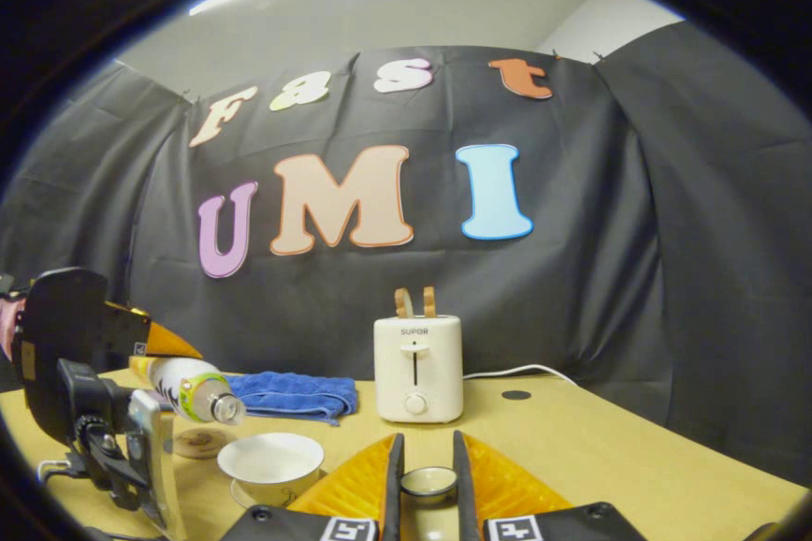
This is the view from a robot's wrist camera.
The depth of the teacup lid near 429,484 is 11.0 centimetres.
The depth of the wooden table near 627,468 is 23.3 centimetres.
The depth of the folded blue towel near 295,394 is 47.5 centimetres.
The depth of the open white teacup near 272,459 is 20.1 centimetres.
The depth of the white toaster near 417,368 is 42.6 centimetres.
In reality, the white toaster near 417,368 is 13.0 centimetres wide.
